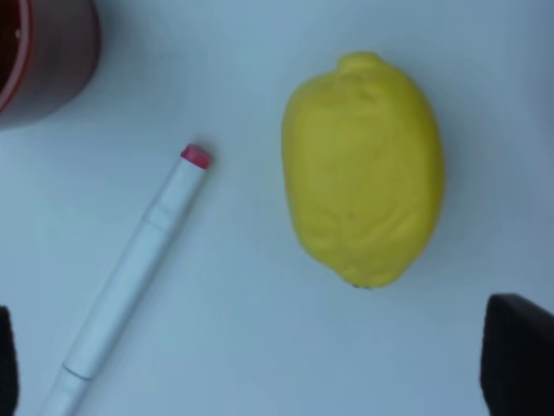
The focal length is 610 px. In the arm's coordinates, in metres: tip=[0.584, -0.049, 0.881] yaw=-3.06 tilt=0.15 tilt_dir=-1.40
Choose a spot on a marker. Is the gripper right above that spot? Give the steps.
Marker: at (119, 299)
Where the gripper would land: (241, 157)
Error right in the picture ≈ -0.058 m
Error up in the picture ≈ -0.066 m
Picture right, in the arm's axes = (cos(yaw), sin(yaw)) = (cos(-3.06), sin(-3.06)) = (-0.997, -0.082)
Picture up, in the arm's axes = (-sin(yaw), cos(yaw)) = (0.082, -0.997)
Move = error right * picture right + error up * picture up = -0.058 * (-0.997, -0.082) + (-0.066) * (0.082, -0.997) = (0.052, 0.071) m
Target = tip + move = (0.584, -0.049) + (0.052, 0.071) = (0.636, 0.022) m
Distance to move = sqrt(0.052^2 + 0.071^2) = 0.088 m
Lined up (within 0.02 m)? 0.088 >= 0.02, so no
